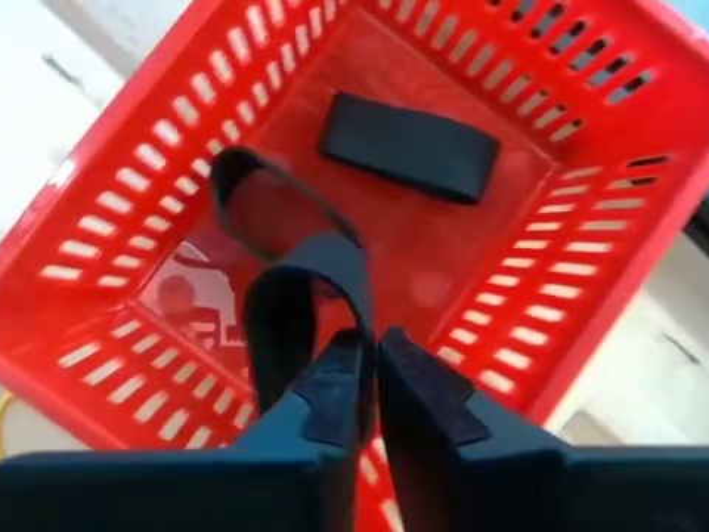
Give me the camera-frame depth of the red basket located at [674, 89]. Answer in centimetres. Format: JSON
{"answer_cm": 12.1}
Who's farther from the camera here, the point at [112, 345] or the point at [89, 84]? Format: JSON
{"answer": "point at [89, 84]"}
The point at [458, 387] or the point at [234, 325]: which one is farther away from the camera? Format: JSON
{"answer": "point at [234, 325]"}
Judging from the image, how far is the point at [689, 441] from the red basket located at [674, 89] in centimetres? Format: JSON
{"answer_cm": 12.2}
